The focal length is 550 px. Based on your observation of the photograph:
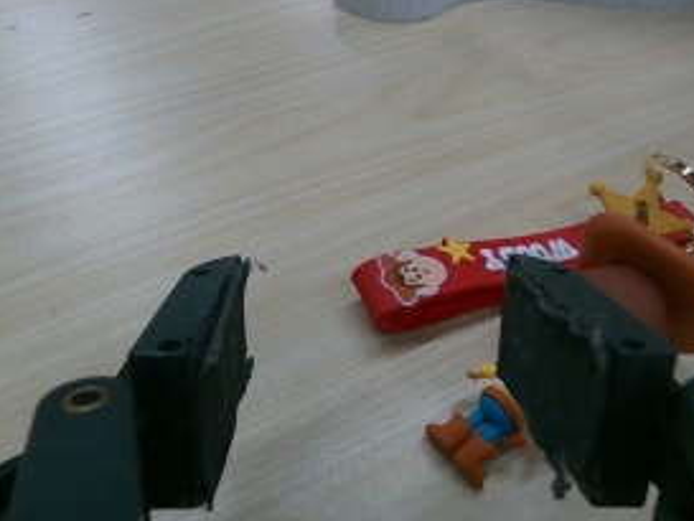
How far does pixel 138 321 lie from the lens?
0.14 meters

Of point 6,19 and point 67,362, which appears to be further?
point 6,19

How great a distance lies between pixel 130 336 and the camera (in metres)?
0.14

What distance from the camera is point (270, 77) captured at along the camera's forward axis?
0.750 feet

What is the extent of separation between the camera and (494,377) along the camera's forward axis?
0.12m

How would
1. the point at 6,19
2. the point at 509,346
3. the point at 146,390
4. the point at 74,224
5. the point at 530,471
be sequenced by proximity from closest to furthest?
1. the point at 146,390
2. the point at 509,346
3. the point at 530,471
4. the point at 74,224
5. the point at 6,19

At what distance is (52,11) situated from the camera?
0.874ft

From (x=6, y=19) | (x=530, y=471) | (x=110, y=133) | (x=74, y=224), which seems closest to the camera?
(x=530, y=471)

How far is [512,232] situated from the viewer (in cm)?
17.0

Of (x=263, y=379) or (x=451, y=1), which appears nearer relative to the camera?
(x=263, y=379)

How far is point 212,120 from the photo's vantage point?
205 millimetres

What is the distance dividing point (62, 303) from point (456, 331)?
10.4cm

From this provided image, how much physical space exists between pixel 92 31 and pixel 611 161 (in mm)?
231

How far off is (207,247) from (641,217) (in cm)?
12.3

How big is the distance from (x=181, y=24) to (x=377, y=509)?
0.776 ft

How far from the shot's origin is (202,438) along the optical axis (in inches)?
2.78

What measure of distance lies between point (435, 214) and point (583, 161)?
0.06m

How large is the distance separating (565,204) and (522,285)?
0.10 m

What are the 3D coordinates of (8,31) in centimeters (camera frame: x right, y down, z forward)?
(-15.8, -10.7, 25.0)

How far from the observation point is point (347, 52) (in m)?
0.24

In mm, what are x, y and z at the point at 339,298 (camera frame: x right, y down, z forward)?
(-2, 10, 150)

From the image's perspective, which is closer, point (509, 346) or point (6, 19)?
point (509, 346)

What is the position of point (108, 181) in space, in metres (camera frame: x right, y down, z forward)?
(-0.079, -0.026, 0.180)
